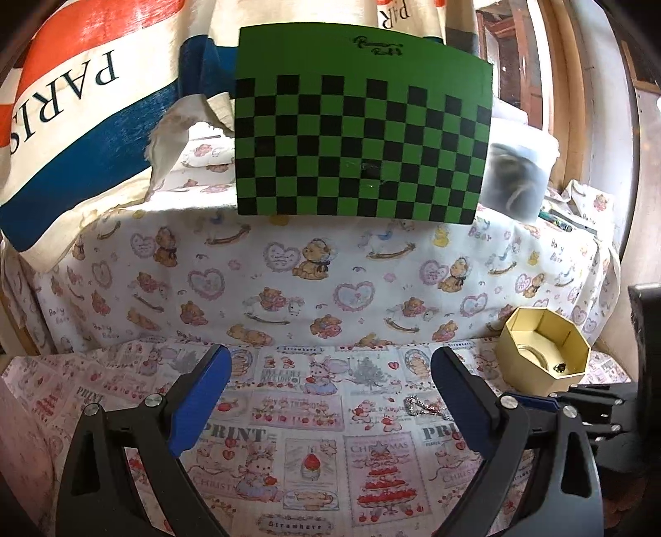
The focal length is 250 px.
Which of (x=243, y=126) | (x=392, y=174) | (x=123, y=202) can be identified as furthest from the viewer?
(x=123, y=202)

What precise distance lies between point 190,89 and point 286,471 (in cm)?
26.6

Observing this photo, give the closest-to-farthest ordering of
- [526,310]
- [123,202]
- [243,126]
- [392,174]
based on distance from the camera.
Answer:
[243,126]
[392,174]
[123,202]
[526,310]

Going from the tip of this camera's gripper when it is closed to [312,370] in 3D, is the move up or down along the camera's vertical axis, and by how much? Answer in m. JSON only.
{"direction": "down", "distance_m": 0.051}

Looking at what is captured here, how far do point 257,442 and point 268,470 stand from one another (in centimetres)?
2.4

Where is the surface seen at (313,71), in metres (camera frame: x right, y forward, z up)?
(-0.009, 0.112, 0.119)

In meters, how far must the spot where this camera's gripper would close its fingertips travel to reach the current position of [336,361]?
0.111

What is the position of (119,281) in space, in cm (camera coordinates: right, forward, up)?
(-21.5, 19.6, -0.6)

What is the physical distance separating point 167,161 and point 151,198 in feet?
0.182

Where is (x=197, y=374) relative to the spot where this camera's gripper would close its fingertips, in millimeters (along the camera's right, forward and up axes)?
(-50, -48, -3)

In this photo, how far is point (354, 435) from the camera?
16.4cm

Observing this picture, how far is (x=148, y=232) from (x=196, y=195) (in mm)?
58

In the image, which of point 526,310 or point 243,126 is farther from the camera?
point 526,310

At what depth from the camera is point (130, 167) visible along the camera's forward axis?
15.1 cm

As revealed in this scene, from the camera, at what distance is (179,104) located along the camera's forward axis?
0.113m

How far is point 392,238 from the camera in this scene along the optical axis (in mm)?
196

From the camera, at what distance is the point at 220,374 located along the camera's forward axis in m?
0.096

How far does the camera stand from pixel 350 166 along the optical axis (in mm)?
147

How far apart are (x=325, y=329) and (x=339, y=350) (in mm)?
28

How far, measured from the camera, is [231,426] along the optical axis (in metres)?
0.158

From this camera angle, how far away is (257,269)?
20.2cm

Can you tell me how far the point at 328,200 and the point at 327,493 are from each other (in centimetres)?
19.4

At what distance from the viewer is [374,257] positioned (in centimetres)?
20.5

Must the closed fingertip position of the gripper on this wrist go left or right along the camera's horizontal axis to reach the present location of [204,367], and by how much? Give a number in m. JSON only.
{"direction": "left", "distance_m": 0.048}

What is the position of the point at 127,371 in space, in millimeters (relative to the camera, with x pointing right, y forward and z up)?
(-210, 188, -99)

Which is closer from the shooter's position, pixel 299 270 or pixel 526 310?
pixel 299 270
